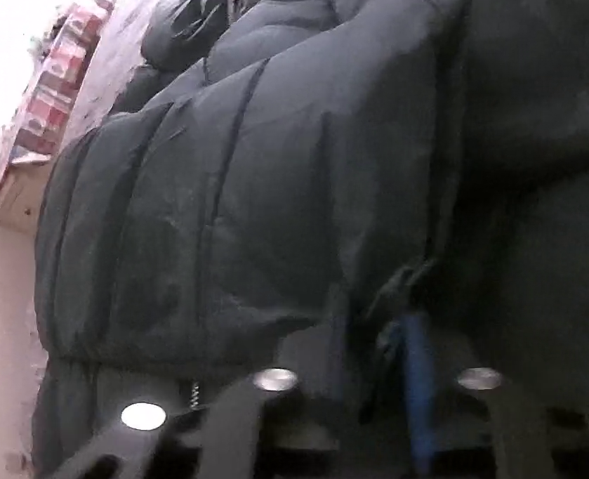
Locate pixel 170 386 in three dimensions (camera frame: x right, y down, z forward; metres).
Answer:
(-0.063, 0.073, 0.200)

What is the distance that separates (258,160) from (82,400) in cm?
22.7

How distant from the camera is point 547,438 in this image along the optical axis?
6.0 cm

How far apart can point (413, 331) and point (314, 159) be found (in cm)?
6.4

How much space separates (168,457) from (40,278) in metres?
0.307

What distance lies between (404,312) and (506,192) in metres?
0.051

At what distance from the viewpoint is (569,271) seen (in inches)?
3.99

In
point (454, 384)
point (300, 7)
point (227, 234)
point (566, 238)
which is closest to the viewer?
point (454, 384)

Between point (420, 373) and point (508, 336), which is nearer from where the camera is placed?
point (420, 373)

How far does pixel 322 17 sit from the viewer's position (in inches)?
7.48

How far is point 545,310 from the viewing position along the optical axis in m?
0.103

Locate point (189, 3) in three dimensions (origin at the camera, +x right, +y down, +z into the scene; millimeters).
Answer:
(-98, -197, 327)

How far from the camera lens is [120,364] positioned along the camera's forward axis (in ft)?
0.716

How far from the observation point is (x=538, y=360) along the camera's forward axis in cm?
10.0

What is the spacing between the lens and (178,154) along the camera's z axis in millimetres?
208

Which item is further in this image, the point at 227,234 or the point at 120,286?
the point at 120,286

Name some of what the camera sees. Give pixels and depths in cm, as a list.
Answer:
- jacket (518, 154): 11.6 cm

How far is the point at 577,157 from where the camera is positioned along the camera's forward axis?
0.106m
